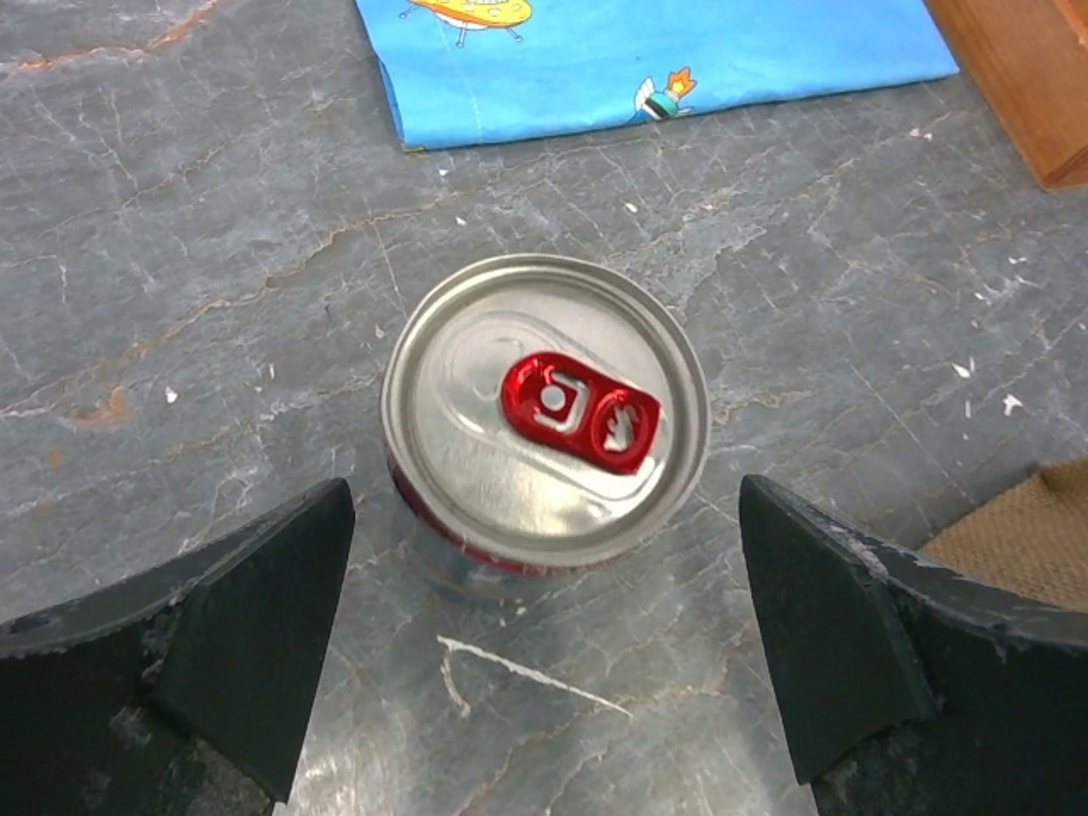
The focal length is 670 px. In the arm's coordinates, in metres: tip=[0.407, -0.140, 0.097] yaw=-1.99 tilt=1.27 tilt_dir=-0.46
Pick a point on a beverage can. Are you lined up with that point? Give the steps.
Beverage can: at (544, 408)
Spot straight below the gripper: (543, 492)
Error right in the picture ~ -0.007 m
Error up in the picture ~ -0.001 m
Picture right, in the arm's axes = (cos(yaw), sin(yaw)) = (cos(-1.99), sin(-1.99)) = (-0.407, -0.913)
Picture up, in the arm's axes = (-sin(yaw), cos(yaw)) = (0.913, -0.407)
Move = error right * picture right + error up * picture up = -0.007 * (-0.407, -0.913) + (-0.001) * (0.913, -0.407) = (0.002, 0.007) m
Goal = tip + move = (0.407, -0.140) + (0.002, 0.007) = (0.409, -0.133) m
Distance to move = sqrt(0.002**2 + 0.007**2) = 0.007 m
Lined up (within 0.02 m)? 0.007 < 0.02, so yes
